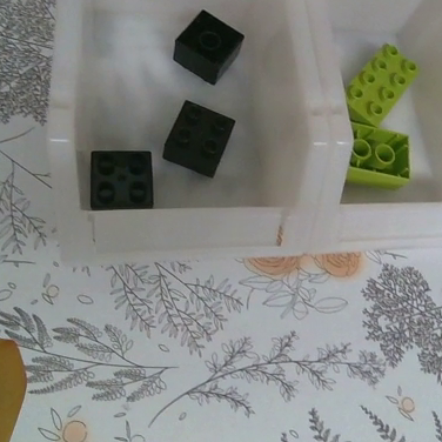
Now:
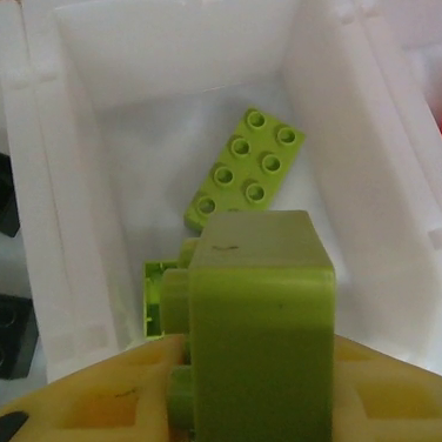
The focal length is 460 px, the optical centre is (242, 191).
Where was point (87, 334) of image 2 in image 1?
[332, 107]
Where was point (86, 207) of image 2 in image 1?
[332, 41]
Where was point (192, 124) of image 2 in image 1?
[337, 49]
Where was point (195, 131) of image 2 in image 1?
[339, 54]
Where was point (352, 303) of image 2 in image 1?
[433, 190]
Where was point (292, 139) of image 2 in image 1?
[413, 68]
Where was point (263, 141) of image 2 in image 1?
[395, 65]
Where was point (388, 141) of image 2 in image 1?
out of view
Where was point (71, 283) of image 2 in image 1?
[323, 79]
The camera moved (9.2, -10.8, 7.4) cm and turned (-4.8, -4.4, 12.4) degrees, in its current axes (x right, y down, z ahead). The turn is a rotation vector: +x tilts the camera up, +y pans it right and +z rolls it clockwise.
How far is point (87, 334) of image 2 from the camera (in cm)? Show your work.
Match in image 1: (332, 107)
Lens distortion: small
Without the rotation = (332, 107) rotated by (4.8, 4.4, -12.4) degrees = (346, 43)
Shift in y = 43 − 334 = -291 px
Pixels from centre = 43 − 191 = -148 px
Depth = (focal length × move down − pixels from centre × move ahead) ÷ shift = (460 × (-10.8) − (-148) × 7.4) ÷ (-291) = (-4968 − (-1095.2)) ÷ (-291) = -3872.8 ÷ (-291) = 13.3 cm
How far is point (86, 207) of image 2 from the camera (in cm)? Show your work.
Match in image 1: (332, 41)
Lens distortion: small
Without the rotation = (332, 41) rotated by (4.8, 4.4, -12.4) degrees = (332, -26)
Shift in x = 332 − 86 = 246 px
Pixels from centre = 332 − 242 = 90 px
Depth = (focal length × move right − pixels from centre × move ahead) ÷ shift = (460 × 9.2 − 90 × 7.4) ÷ 246 = (4232 − 666) ÷ 246 = 3566 ÷ 246 = 14.5 cm
